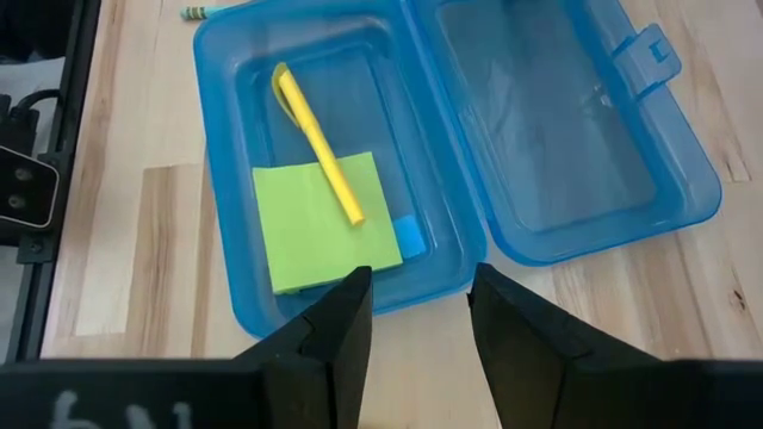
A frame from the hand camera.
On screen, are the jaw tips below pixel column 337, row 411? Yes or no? no
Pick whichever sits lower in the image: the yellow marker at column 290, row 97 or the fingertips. the fingertips
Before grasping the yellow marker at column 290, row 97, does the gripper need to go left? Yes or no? yes
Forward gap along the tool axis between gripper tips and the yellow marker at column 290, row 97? about 174 mm
